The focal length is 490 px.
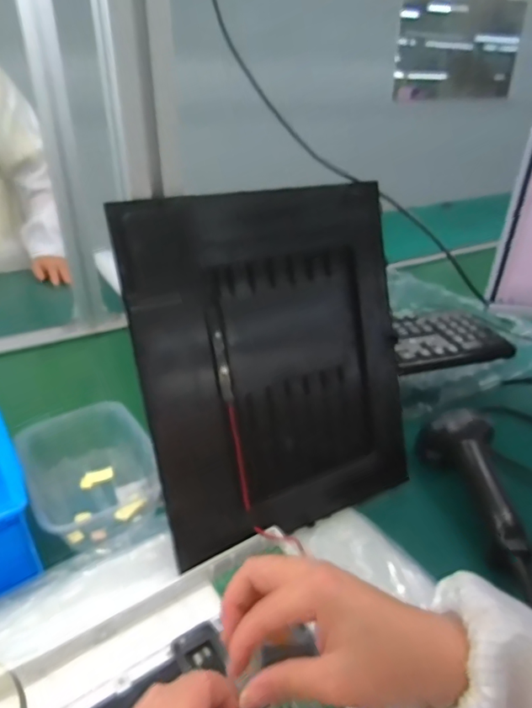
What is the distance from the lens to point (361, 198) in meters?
0.43

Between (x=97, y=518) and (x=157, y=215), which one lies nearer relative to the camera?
(x=157, y=215)

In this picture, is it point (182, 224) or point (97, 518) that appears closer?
point (182, 224)

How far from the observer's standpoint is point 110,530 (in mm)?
435

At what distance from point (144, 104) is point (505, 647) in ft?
1.22

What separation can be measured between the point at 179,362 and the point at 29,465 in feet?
0.77

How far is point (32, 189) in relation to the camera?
3.379ft

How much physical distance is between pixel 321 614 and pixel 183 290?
230mm

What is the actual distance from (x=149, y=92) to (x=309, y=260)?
17.6cm

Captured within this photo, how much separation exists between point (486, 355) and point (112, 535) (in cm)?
46.1

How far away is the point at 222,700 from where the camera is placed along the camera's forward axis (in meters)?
0.24

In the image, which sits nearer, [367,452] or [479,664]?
[479,664]

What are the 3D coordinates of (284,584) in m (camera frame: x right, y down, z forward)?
(0.009, 0.121, 0.254)

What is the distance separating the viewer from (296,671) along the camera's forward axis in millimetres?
236

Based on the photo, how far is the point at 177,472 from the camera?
1.225 feet

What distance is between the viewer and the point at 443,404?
0.61 metres

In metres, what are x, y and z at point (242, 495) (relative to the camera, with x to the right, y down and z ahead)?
(-0.019, 0.118, 0.403)

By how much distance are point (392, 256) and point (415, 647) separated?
1.26 metres

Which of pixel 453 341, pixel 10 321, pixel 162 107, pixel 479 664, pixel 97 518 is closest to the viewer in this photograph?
pixel 479 664

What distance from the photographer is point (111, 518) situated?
0.45 m

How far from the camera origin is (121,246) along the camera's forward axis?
0.34 metres

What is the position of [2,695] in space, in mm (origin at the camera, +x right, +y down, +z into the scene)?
(-167, 217, 307)

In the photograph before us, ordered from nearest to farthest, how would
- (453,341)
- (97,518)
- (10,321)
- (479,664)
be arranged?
1. (479,664)
2. (97,518)
3. (453,341)
4. (10,321)
